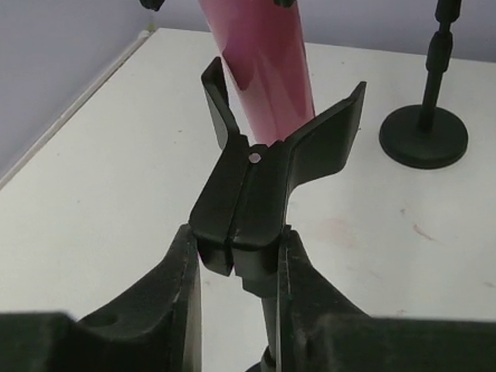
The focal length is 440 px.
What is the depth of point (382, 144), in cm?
56.9
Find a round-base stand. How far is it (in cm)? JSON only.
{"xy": [436, 149], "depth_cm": 53.9}
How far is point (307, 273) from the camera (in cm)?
10.2
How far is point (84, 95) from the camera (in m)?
0.729
